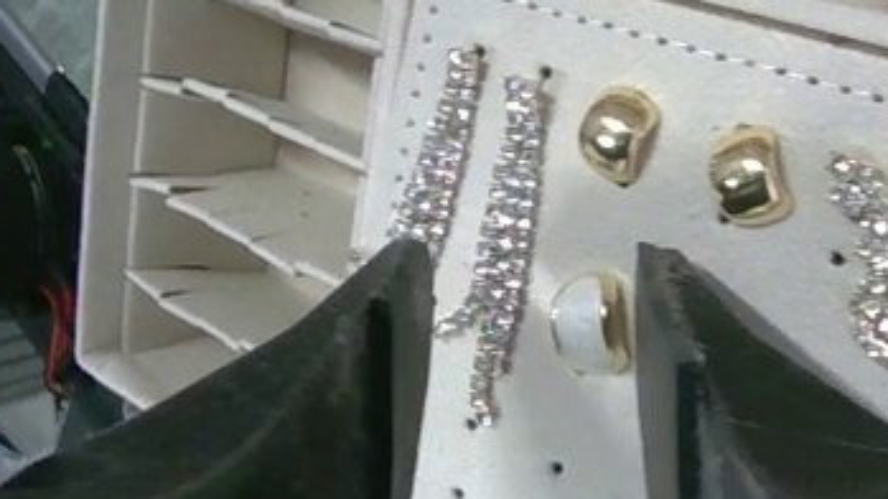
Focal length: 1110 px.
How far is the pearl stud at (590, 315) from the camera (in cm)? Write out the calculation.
Physical size: about 1.5 cm
Endpoints: (590, 273), (590, 375)
Apparent size = 375 - 273 = 102 px
Depth = focal length * physical size / apparent size = 1110 * 1.5 / 102 = 16.3 cm
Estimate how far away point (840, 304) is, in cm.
13.9
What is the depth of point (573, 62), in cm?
15.8
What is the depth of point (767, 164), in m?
0.14
